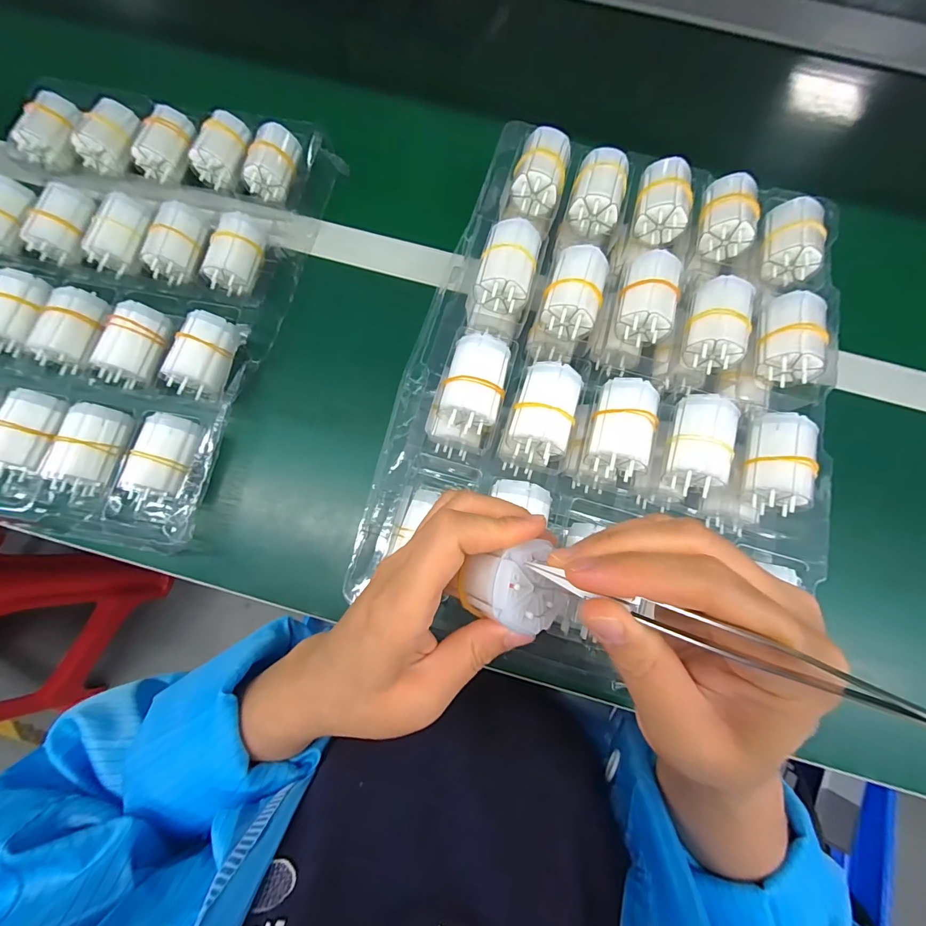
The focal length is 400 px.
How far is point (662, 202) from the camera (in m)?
0.303
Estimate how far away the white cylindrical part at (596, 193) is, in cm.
31.6
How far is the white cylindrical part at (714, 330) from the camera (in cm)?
28.3
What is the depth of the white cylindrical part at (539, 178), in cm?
32.2
